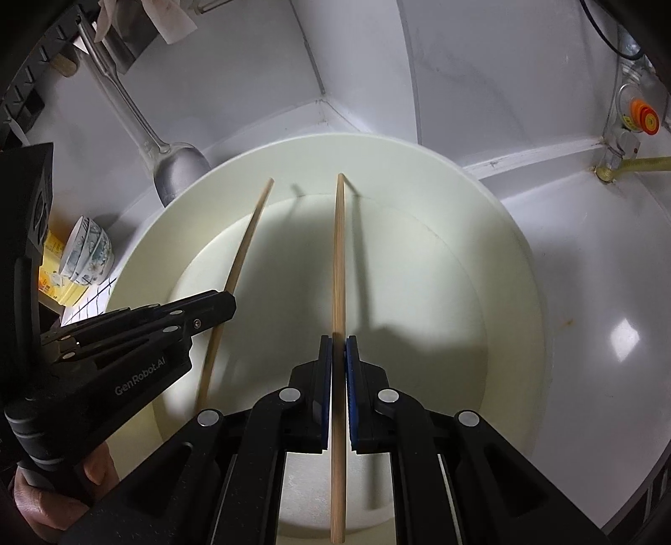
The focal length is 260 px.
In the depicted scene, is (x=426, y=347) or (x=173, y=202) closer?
(x=426, y=347)

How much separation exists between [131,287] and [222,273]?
89 mm

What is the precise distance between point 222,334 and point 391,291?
4.73 inches

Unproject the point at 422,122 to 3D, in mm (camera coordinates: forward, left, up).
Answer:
(133, -55, 104)

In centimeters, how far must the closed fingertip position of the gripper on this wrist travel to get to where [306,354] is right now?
3.0

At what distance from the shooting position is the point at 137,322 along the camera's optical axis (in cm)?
11.7

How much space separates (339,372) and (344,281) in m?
0.056

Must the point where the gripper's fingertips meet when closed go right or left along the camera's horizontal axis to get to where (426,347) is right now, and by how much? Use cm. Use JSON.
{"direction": "right", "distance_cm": 4.9}

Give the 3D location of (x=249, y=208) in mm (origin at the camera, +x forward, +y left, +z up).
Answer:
(224, 81, 72)

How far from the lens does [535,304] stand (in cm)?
8.0

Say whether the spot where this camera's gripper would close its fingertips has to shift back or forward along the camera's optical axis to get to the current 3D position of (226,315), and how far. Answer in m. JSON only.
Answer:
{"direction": "forward", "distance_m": 0.019}

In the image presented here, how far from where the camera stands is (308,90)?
11.93 inches

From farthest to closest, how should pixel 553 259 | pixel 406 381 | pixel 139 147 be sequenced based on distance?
pixel 139 147
pixel 553 259
pixel 406 381

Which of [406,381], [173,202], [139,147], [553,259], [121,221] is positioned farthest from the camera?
[121,221]

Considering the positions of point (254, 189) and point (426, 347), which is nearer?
point (426, 347)

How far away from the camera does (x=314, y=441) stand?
0.064m

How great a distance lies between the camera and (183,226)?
20.1 cm

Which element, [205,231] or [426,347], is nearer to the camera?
[426,347]

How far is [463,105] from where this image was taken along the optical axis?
0.410ft

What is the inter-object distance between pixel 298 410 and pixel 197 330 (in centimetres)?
8.8

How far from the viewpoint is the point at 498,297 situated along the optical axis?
0.373 feet

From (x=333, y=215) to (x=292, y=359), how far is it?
11.3 centimetres

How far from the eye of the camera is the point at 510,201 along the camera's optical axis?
0.191 m

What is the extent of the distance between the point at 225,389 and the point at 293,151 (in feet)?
0.603

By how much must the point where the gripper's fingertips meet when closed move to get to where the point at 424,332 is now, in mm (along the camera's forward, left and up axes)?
(12, -49, 10)

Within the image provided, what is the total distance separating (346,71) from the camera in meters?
0.188

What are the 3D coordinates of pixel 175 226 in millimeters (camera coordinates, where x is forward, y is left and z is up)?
(196, 146, 54)
